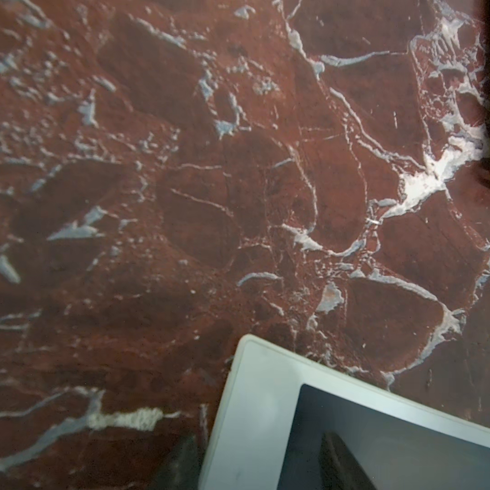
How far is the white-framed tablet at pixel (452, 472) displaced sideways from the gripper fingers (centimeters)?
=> right: 9.0 centimeters
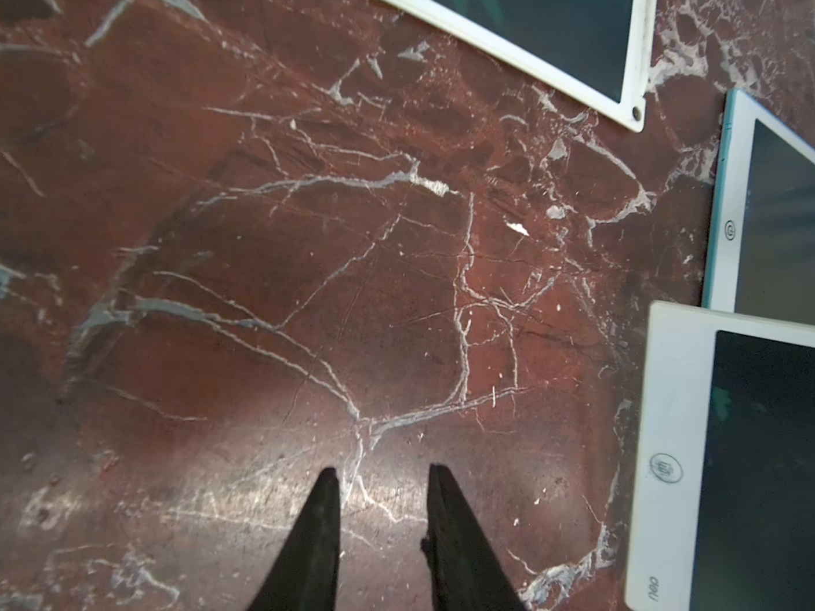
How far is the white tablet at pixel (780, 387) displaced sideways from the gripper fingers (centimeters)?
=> right: 16.3 centimeters
